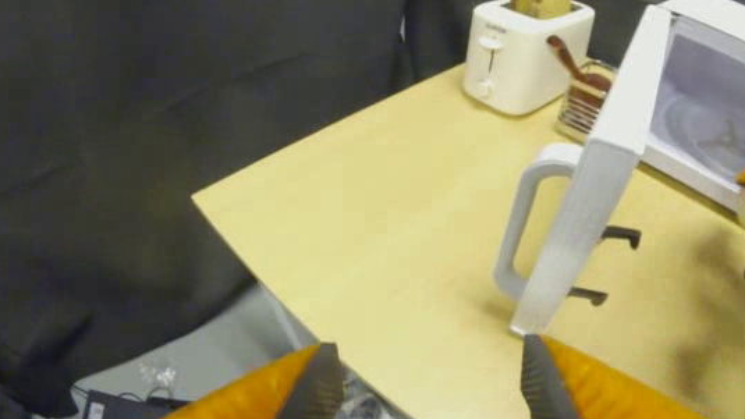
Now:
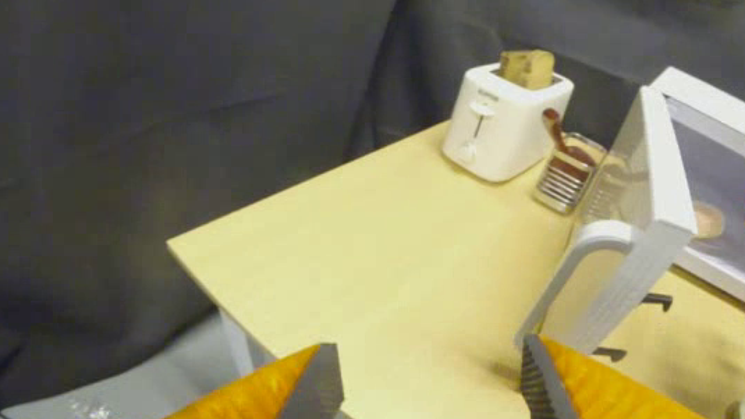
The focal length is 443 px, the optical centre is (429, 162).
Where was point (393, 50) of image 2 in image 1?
out of view
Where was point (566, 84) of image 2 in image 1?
[585, 11]
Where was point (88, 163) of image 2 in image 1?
[134, 137]
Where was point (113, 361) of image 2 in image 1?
[181, 322]
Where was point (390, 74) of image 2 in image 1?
[424, 19]
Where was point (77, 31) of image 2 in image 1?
[102, 22]
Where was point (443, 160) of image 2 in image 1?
[464, 97]
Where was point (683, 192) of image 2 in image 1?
[642, 112]
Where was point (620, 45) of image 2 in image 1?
out of view
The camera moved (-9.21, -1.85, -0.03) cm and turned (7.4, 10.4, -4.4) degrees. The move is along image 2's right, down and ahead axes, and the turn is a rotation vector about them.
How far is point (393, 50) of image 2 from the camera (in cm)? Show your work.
Match in image 1: out of view, so can't triangulate
Depth by eye ≈ 113.2 cm
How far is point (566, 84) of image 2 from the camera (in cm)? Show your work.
Match in image 1: (585, 11)
Lens distortion: too large to triangulate
Depth by eye ≈ 76.2 cm
